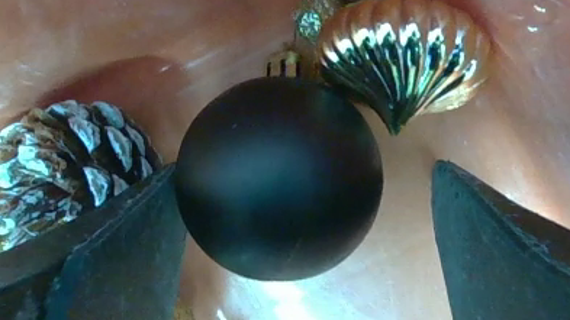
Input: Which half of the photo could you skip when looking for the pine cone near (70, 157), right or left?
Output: right
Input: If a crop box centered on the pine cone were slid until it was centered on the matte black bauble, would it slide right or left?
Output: right
